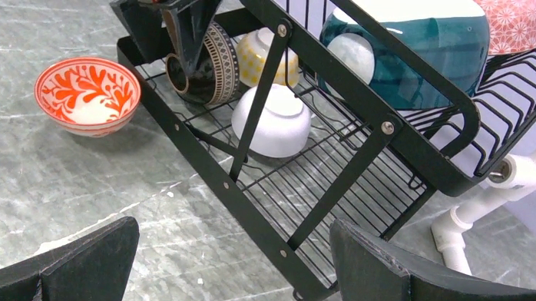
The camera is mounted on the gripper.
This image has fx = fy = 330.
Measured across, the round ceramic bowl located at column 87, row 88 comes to 0.116 meters.
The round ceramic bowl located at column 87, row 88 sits 0.432 meters from the camera.
